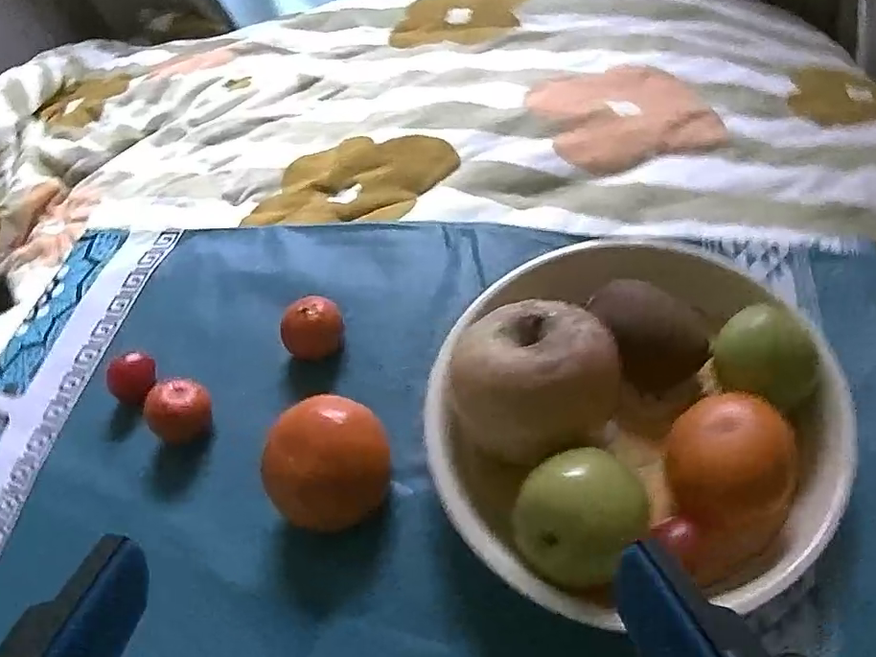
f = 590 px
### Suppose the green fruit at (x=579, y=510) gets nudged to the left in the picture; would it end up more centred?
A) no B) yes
B)

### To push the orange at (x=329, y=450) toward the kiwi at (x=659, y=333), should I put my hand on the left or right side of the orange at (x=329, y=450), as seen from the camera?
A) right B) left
B)

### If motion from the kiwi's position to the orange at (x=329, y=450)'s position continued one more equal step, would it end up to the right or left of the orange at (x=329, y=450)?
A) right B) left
B)

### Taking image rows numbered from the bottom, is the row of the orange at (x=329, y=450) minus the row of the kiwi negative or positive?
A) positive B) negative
B)

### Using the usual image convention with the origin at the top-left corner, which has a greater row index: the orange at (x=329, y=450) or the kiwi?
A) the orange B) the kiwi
A)

